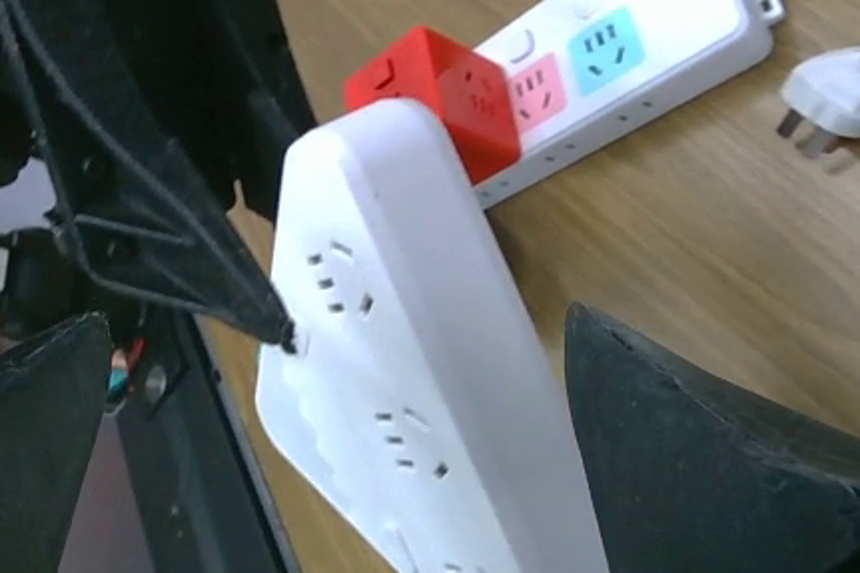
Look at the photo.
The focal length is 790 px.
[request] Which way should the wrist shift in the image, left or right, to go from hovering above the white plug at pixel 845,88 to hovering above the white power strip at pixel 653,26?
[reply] left
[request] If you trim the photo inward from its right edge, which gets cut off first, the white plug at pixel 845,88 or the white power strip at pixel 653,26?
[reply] the white plug
